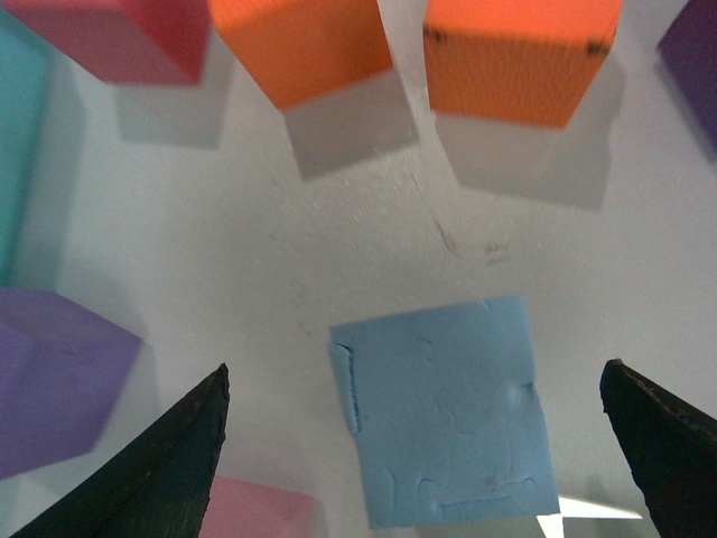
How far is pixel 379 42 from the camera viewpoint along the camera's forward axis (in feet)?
0.637

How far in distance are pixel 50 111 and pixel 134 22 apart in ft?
0.356

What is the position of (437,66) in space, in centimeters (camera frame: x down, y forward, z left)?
(-8.1, 17.2, -3.0)

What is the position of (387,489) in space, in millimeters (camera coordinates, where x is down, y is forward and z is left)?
(63, 130, -8)

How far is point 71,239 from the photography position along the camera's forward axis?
9.55 inches

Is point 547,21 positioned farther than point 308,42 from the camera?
No

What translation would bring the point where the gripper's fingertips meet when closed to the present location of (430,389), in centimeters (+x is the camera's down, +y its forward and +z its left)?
(1.1, 3.0, -1.3)

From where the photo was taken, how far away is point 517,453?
124 millimetres

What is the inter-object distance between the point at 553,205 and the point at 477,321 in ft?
0.302

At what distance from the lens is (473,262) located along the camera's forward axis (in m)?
0.198

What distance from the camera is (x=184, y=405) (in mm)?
85

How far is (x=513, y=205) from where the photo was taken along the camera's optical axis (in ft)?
0.651

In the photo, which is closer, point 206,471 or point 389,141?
point 206,471

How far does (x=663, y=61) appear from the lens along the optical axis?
0.190 meters

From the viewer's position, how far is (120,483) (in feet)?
0.218

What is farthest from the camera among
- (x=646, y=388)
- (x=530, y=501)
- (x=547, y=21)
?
(x=547, y=21)

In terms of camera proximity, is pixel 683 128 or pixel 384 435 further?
pixel 683 128

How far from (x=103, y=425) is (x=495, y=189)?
21.9 centimetres

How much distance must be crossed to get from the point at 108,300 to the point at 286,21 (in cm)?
16.5

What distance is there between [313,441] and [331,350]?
8.1 centimetres

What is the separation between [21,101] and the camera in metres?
0.244

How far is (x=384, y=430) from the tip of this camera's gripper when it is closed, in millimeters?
40

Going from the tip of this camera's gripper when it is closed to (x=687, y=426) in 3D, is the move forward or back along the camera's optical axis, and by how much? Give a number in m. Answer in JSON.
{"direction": "back", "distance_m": 0.025}

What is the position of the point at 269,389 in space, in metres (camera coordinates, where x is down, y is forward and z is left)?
(0.054, 0.209, 0.042)

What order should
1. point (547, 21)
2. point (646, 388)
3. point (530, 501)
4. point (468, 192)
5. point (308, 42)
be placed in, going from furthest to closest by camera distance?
point (468, 192) > point (308, 42) > point (547, 21) > point (530, 501) > point (646, 388)

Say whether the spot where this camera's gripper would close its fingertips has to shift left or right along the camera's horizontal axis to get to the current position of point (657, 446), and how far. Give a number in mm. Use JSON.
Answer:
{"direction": "right", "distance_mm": 48}
